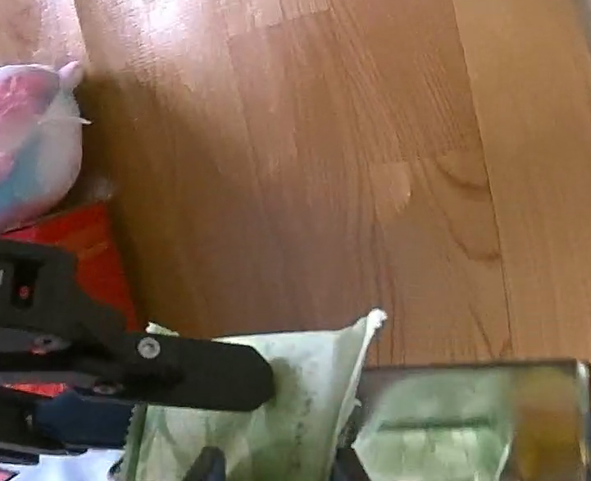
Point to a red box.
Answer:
[85, 241]

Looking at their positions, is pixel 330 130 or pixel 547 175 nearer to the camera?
pixel 547 175

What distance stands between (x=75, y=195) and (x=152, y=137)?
122mm

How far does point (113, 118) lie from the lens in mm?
560

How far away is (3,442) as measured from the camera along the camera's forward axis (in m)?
0.171

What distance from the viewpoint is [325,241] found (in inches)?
19.05

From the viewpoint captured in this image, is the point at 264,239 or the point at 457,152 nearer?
the point at 457,152

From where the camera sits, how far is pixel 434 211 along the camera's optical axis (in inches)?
17.01

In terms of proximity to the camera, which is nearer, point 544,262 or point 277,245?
point 544,262

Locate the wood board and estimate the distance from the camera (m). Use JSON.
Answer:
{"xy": [290, 77], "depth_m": 0.465}

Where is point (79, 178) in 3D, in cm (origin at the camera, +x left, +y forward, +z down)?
(21.9, 59.9, -6.7)

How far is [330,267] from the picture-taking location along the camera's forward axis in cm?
48.6

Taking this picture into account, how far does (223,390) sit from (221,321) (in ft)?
1.318

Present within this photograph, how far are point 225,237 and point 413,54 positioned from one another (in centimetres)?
22.4

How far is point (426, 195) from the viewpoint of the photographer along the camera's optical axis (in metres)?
0.432

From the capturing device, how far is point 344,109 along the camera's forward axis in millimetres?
449

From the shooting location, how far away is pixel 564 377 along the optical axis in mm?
257

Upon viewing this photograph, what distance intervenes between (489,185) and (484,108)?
0.052 m

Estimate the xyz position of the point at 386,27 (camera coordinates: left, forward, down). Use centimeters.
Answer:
(-6.5, 41.8, -15.3)
